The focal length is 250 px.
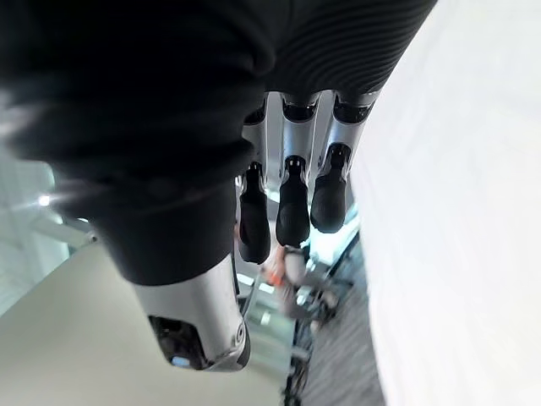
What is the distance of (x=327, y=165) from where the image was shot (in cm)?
13.4

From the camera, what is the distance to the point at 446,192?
0.408 m

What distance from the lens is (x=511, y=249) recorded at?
26.8 centimetres

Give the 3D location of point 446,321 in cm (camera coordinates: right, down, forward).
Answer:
(21.8, 13.1, 30.6)

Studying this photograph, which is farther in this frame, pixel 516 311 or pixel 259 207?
pixel 516 311

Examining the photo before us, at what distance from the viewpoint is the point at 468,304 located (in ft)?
0.941

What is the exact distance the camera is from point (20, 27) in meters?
0.035

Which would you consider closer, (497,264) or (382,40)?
(382,40)

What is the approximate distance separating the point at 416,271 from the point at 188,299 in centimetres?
42.7

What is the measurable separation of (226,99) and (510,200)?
0.382m

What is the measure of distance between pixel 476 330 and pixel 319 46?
331mm

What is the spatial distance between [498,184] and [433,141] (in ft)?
0.740

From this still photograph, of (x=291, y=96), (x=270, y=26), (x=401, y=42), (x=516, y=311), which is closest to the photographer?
(x=270, y=26)

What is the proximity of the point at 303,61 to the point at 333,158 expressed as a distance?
0.220 ft

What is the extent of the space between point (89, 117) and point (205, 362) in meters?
0.068

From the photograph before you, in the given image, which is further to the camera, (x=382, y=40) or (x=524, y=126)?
(x=524, y=126)

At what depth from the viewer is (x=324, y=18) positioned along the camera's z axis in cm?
6.2

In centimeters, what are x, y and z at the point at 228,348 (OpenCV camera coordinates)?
(-1.0, 4.0, 7.5)

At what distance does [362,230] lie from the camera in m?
0.676

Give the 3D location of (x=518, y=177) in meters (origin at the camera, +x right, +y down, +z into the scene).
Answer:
(0.296, -0.041, 0.296)

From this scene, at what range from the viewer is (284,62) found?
75mm

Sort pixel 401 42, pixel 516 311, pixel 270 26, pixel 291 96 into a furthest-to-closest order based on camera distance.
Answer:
1. pixel 516 311
2. pixel 291 96
3. pixel 401 42
4. pixel 270 26

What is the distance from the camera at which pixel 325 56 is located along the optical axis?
0.074 m
